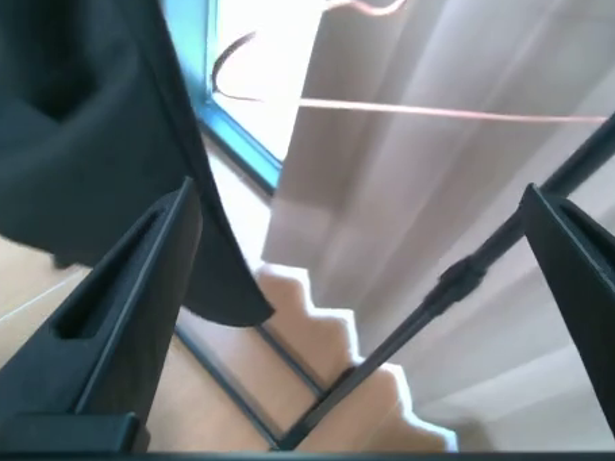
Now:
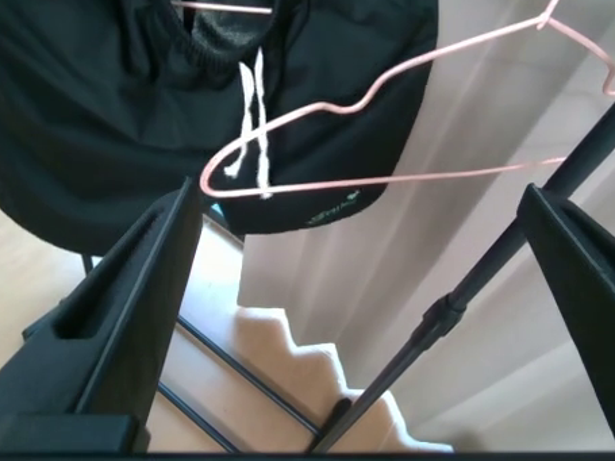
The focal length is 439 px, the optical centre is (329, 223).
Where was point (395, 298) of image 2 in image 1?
[418, 269]
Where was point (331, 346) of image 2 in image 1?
[349, 313]
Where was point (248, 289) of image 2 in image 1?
[273, 245]
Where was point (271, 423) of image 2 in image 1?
[278, 379]
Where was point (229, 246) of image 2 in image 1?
[255, 198]
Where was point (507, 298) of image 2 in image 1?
[537, 283]
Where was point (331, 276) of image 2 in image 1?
[356, 240]
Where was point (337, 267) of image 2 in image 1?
[362, 231]
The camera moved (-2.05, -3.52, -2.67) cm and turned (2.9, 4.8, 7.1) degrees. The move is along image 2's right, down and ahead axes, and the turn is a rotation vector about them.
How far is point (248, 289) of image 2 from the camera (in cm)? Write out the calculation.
In image 1: (273, 245)
Lens distortion: small
Corrected for the turn = (273, 245) rotated by (-2.9, -4.8, -7.1) degrees = (240, 277)
Disparity in y = 277 - 289 = -12 px
Pixels from centre = 277 - 223 = 54 px
Depth = (focal length * move down - pixels from centre * move ahead) / disparity = (439 * (-3.52) - 54 * (-2.67)) / (-12) = (-1545.28 - (-144.18)) / (-12) = -1401.1 / (-12) = 116.8 cm
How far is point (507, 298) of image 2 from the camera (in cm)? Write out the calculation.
In image 1: (537, 283)
Lens distortion: small
Corrected for the turn = (537, 283) rotated by (-2.9, -4.8, -7.1) degrees = (502, 280)
Disparity in y = 280 - 298 = -18 px
Pixels from centre = 280 - 223 = 57 px
Depth = (focal length * move down - pixels from centre * move ahead) / disparity = (439 * (-3.52) - 57 * (-2.67)) / (-18) = (-1545.28 - (-152.19)) / (-18) = -1393.09 / (-18) = 77.4 cm
